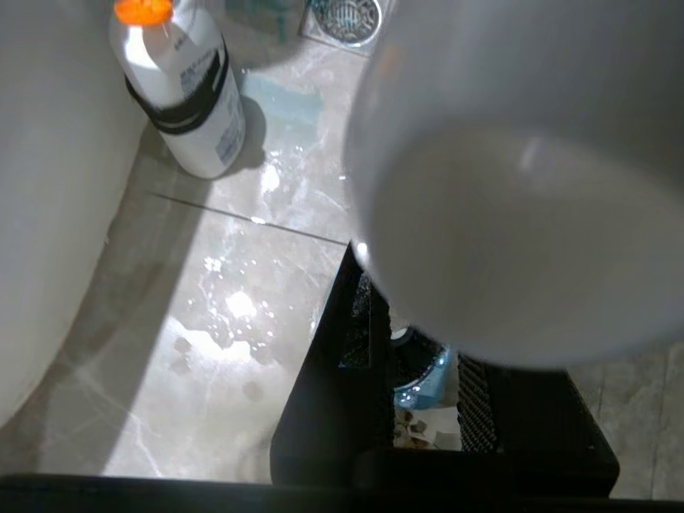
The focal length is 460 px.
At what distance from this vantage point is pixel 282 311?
1.728 feet

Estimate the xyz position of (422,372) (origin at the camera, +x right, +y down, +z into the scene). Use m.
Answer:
(0.062, 0.090, 0.351)

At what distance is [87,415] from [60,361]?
2.49 inches

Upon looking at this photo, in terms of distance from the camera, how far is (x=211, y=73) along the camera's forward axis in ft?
1.229

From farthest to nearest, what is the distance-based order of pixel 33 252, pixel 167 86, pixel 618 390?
pixel 618 390, pixel 33 252, pixel 167 86

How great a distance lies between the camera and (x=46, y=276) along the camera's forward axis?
17.77 inches

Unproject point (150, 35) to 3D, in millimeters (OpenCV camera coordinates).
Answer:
(-115, -133, 286)

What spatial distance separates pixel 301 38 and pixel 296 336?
0.367 metres

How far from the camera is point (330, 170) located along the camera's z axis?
557 mm

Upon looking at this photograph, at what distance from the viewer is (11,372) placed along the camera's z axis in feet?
1.496

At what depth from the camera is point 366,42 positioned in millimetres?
585

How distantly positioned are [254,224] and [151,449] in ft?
0.855

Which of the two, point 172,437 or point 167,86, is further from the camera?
point 172,437

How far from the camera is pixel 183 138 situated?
1.374 feet

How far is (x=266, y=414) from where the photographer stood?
507mm

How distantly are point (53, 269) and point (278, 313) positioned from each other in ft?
0.725

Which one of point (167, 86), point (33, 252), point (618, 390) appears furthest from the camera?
point (618, 390)

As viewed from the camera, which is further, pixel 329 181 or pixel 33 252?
pixel 329 181

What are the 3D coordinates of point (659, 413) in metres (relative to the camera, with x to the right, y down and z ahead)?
(0.393, 0.195, 0.538)

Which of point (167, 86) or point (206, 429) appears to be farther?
point (206, 429)

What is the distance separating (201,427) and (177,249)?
19.5 cm

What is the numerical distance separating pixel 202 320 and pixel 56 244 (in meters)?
0.156

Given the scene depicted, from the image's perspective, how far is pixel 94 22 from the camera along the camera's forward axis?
41.1 centimetres
